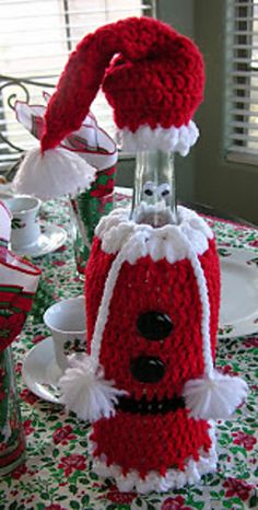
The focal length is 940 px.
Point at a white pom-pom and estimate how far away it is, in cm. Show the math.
Position in the image: (53, 174)
Edges: (14, 177), (95, 171)
Span in the image = √((95 - 14)² + (177 - 171)²) = 81 px
Physical span ≈ 6.4 cm
Depth = focal length × physical span / span in the image = 940 × 6.4 / 81 = 74.3 cm
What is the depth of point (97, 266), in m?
0.734
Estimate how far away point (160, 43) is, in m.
0.666
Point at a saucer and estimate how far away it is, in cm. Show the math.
Position in the image: (43, 371)
Edges: (39, 343), (46, 400)
Span in the image = √((46 - 39)² + (400 - 343)²) = 57 px
Physical span ≈ 5.6 cm
Depth = focal length × physical span / span in the image = 940 × 5.6 / 57 = 92.4 cm
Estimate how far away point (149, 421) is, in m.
0.743
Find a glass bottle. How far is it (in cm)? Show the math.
Position in the image: (154, 188)
Edges: (154, 227), (155, 150)
Span in the image = √((155 - 154)² + (227 - 150)²) = 77 px
Physical span ≈ 6.0 cm
Depth = focal length × physical span / span in the image = 940 × 6.0 / 77 = 73.2 cm
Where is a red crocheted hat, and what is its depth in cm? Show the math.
Position in the image: (133, 94)
Edges: (15, 188), (188, 39)
Span in the image = √((188 - 15)² + (188 - 39)²) = 228 px
Physical span ≈ 16.3 cm
Depth = focal length × physical span / span in the image = 940 × 16.3 / 228 = 67.2 cm
